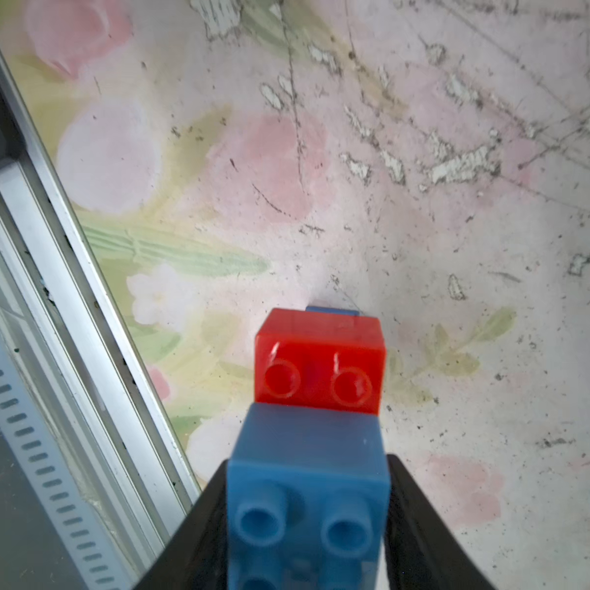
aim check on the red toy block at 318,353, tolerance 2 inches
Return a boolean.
true
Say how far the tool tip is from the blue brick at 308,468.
around 3.3 centimeters
